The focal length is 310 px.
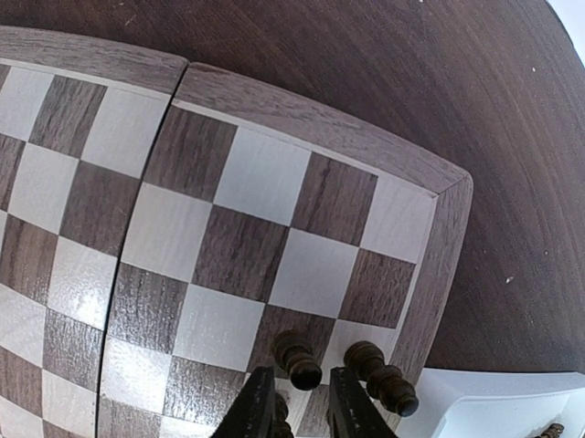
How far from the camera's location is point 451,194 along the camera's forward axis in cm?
13.5

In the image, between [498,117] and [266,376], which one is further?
[498,117]

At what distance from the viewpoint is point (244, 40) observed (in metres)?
0.138

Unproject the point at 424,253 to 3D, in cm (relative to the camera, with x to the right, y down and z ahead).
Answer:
(5.7, 1.7, 13.1)

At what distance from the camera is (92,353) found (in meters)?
0.098

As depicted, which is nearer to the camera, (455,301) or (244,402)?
(244,402)

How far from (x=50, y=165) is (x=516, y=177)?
26.6 centimetres

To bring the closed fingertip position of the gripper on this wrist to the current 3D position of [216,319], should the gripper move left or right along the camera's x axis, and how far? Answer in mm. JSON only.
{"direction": "left", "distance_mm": 32}

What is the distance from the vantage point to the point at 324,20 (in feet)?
0.484

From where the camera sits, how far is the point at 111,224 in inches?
3.98

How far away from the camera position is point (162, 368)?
0.104 meters

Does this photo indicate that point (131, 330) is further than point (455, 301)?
No

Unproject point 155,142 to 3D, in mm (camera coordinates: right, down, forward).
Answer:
(-52, -27, 105)

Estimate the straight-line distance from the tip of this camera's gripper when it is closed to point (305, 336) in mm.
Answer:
27

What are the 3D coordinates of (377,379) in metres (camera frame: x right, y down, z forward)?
(0.028, 0.058, 0.097)

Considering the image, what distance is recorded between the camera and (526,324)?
18.4 centimetres

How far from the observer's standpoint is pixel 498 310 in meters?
0.175

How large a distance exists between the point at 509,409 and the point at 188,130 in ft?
0.972

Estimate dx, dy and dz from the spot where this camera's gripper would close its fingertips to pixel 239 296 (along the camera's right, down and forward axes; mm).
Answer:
(-23, -25, 20)

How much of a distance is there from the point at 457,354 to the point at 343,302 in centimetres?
10.9

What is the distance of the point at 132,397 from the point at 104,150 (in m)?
0.100

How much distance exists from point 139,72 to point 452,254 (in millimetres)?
159

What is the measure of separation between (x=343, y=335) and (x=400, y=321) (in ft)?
0.092

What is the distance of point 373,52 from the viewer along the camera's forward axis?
15.4cm

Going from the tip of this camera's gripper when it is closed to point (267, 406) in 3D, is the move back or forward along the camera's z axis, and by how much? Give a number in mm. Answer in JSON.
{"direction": "back", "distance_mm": 17}

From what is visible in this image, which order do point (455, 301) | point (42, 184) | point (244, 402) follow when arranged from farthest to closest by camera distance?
1. point (455, 301)
2. point (42, 184)
3. point (244, 402)

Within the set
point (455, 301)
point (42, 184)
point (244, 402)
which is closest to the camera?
point (244, 402)
